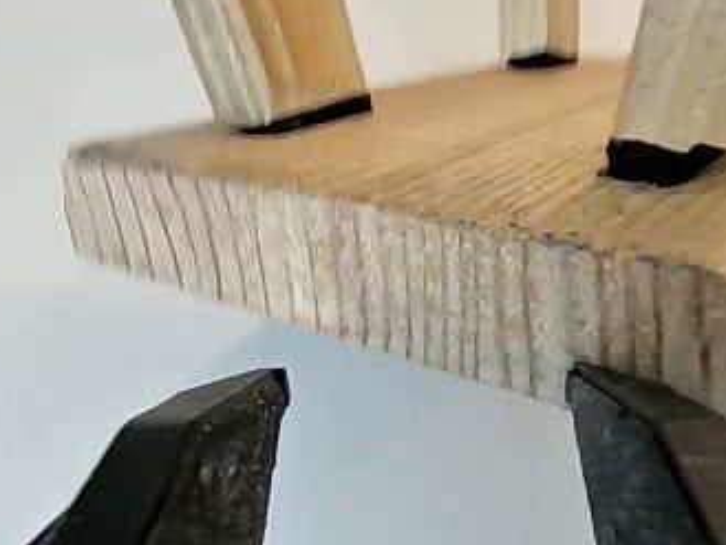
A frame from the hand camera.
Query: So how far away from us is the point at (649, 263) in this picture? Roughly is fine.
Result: Roughly 3 inches
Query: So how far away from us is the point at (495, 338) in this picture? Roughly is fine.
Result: Roughly 4 inches
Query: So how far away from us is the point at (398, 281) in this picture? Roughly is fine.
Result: Roughly 4 inches
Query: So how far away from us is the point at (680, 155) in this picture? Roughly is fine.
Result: Roughly 5 inches
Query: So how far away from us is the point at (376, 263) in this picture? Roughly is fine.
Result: Roughly 4 inches
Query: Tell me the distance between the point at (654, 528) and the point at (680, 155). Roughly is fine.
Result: Roughly 3 inches
